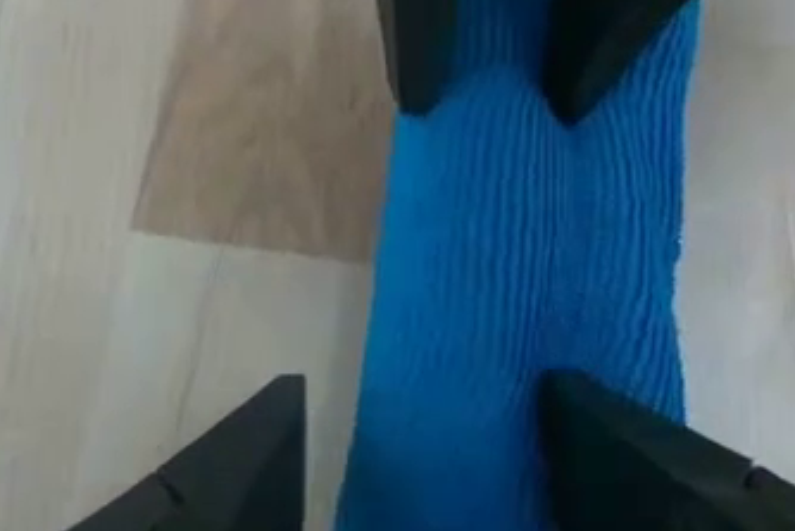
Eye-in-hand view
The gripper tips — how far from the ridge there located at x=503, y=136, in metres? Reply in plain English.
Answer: roughly 0.045 metres
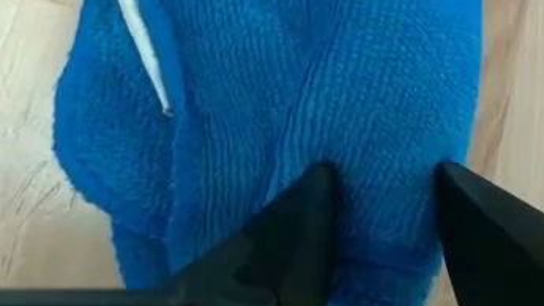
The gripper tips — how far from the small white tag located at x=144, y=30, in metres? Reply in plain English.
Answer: roughly 0.059 metres
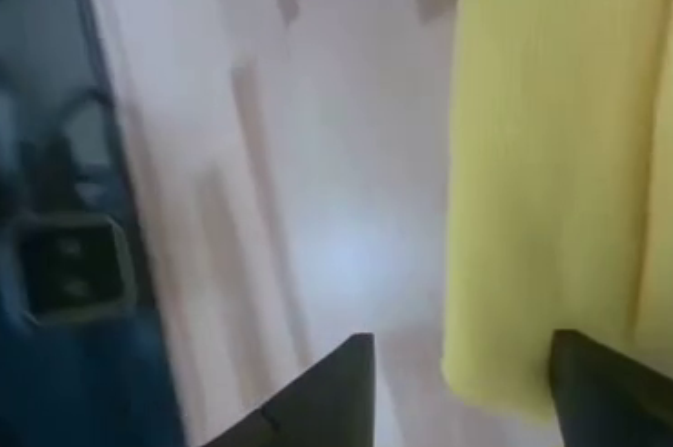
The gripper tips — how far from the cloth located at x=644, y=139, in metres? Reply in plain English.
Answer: roughly 0.050 metres
